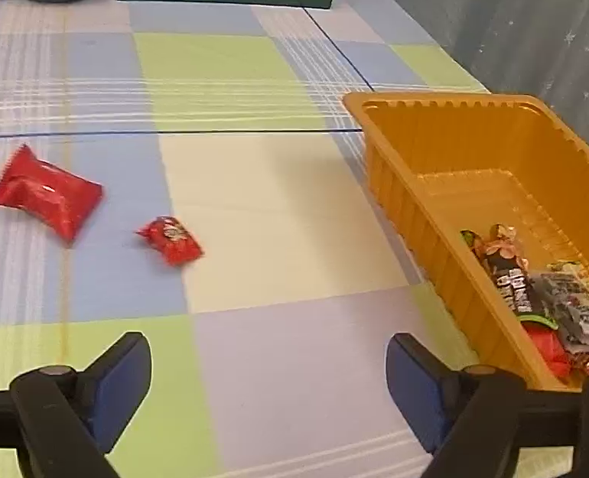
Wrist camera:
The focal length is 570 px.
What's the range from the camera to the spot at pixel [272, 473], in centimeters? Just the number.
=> 26.3
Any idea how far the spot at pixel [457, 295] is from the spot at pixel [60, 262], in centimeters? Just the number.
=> 24.3
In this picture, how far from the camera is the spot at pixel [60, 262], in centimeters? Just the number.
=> 32.2
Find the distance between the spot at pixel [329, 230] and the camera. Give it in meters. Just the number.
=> 0.397
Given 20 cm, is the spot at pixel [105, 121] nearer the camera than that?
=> Nope
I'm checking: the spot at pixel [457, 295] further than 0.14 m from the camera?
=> Yep
